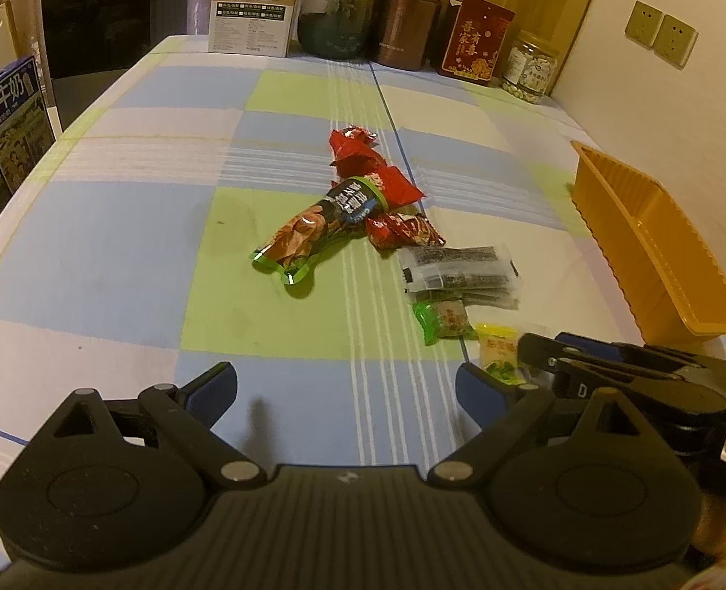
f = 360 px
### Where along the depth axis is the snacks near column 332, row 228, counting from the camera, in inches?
9.6 inches

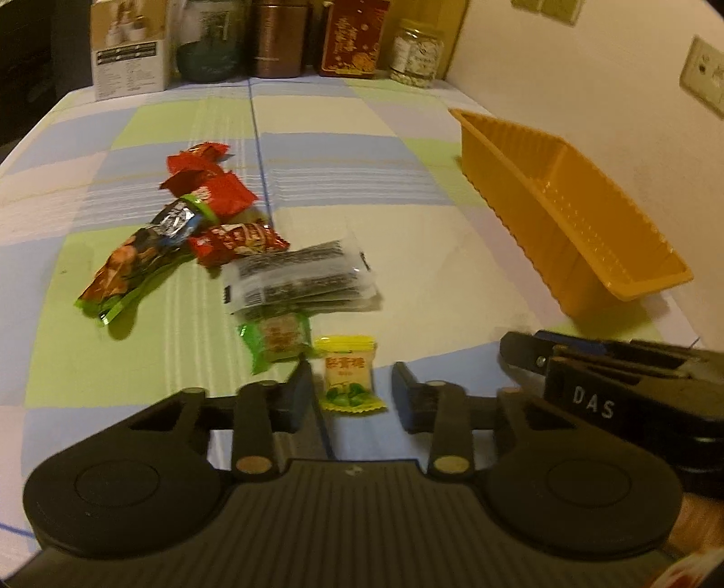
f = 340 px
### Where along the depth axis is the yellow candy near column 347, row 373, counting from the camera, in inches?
6.5 inches

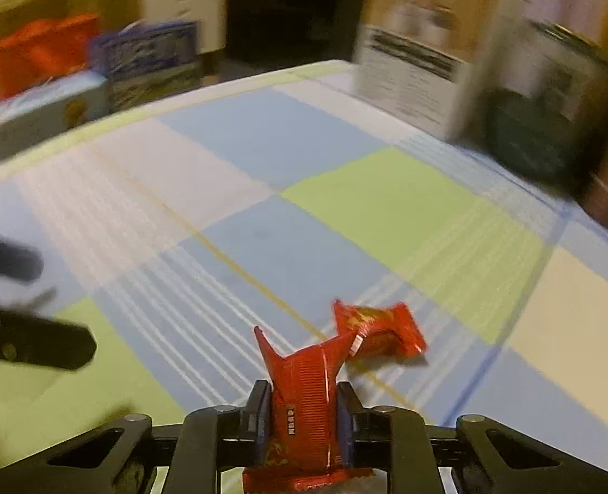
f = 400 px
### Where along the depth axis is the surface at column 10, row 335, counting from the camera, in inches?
3.9 inches

